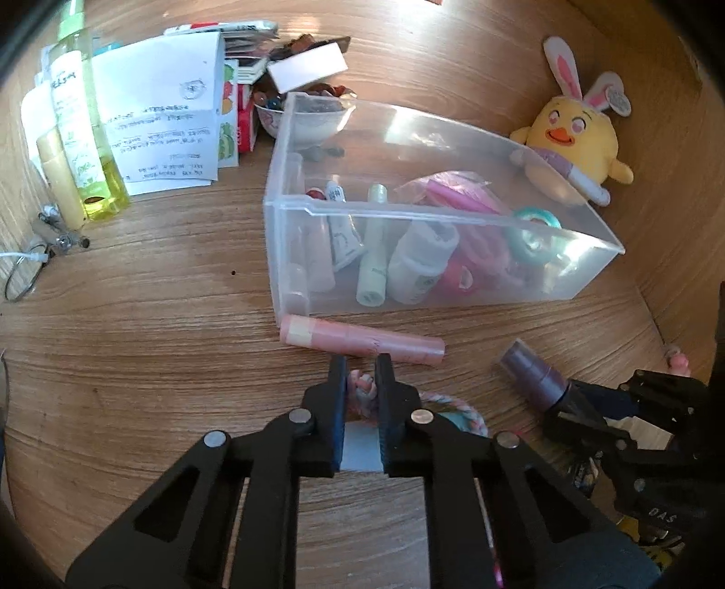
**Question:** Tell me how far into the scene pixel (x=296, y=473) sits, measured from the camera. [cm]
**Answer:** 6.0 centimeters

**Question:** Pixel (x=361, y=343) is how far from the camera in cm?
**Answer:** 13.1 centimeters

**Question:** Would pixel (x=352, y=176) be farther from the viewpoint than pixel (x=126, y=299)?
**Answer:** yes

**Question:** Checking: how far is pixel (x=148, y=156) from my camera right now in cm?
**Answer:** 16.2 centimeters

